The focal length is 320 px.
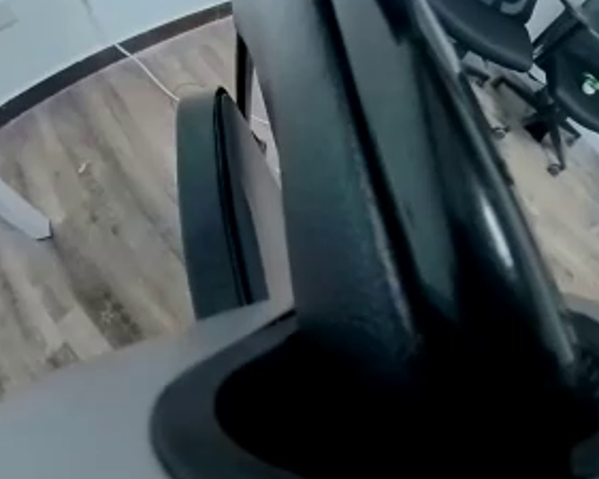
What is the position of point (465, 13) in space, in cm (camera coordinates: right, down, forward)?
(56.3, -82.9, 86.8)

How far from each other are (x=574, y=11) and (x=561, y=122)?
0.852 meters

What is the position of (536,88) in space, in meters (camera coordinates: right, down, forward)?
(1.367, -0.863, 1.387)

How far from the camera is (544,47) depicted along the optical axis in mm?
915

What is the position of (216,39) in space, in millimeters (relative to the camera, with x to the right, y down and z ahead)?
(-399, -781, 1221)

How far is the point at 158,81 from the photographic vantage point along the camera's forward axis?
1132 mm

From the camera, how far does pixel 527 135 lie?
1371mm

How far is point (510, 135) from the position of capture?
1.348m

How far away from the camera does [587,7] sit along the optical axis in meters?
0.781

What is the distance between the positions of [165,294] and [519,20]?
1.745 meters

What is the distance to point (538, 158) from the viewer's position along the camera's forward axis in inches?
52.71

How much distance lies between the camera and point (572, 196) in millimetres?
1302

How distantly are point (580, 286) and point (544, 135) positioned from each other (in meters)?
0.879

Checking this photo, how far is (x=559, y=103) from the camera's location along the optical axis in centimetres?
95.4

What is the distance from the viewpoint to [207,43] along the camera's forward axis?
121.1cm
